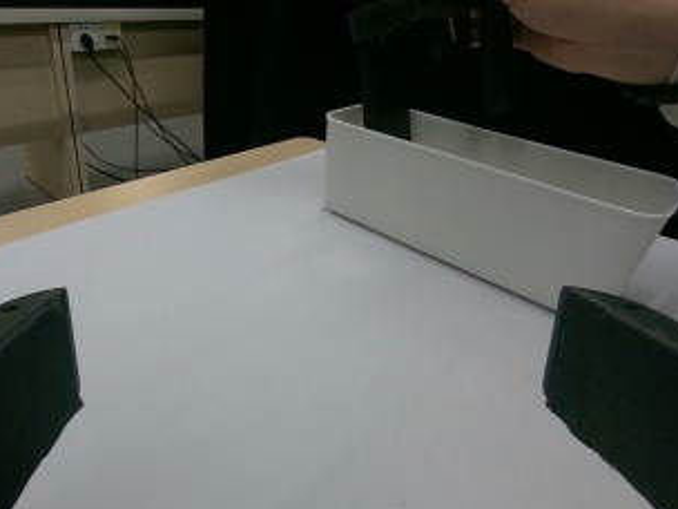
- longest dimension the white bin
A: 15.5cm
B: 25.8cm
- B
